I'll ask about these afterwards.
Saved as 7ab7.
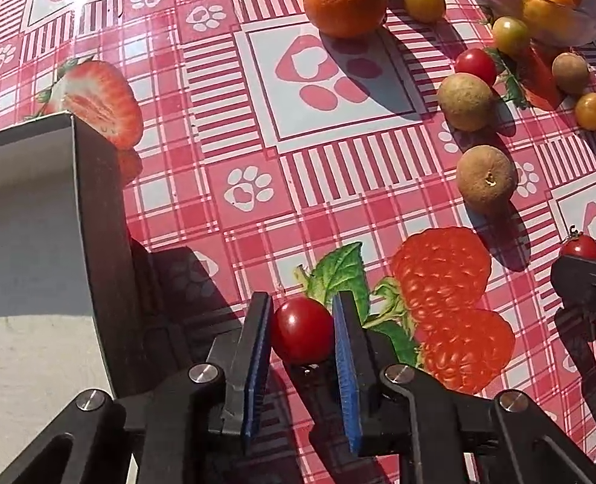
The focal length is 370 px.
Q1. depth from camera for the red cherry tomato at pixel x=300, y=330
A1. Roughly 0.109 m

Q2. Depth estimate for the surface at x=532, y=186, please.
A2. Roughly 0.156 m

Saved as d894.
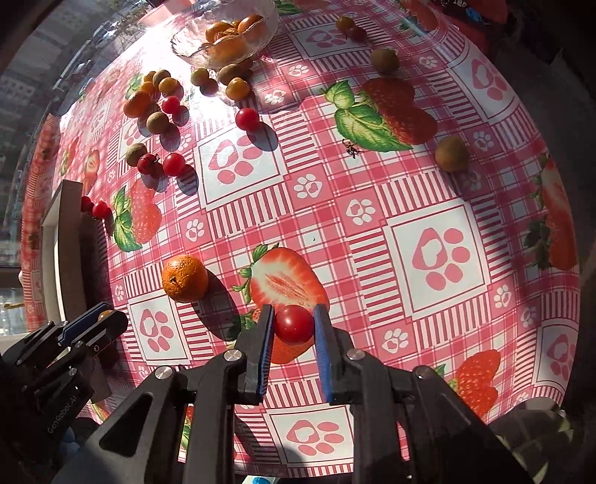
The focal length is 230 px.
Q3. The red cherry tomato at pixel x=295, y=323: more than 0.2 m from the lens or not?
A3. No

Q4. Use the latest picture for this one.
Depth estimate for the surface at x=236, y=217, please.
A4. Roughly 0.144 m

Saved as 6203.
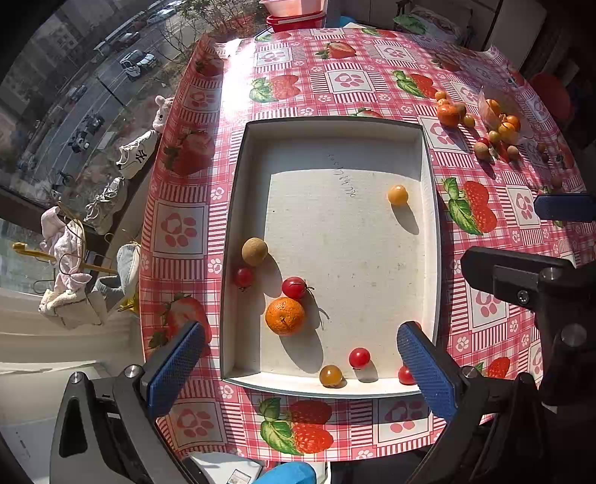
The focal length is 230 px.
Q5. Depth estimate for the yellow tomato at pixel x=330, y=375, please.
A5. Roughly 0.198 m

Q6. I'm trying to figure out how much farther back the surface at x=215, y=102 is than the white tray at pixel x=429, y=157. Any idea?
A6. Roughly 0.119 m

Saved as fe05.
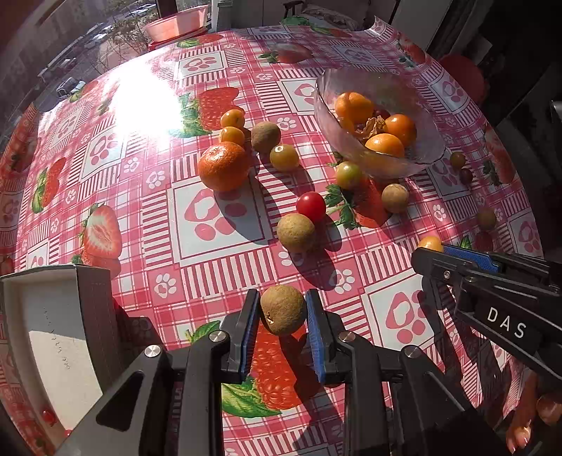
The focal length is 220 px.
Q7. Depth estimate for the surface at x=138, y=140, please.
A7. Roughly 0.173 m

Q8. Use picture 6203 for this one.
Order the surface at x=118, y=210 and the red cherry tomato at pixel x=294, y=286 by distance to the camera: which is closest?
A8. The red cherry tomato at pixel x=294, y=286

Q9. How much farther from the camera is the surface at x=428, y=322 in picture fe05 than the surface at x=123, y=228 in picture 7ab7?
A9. 0.034 m

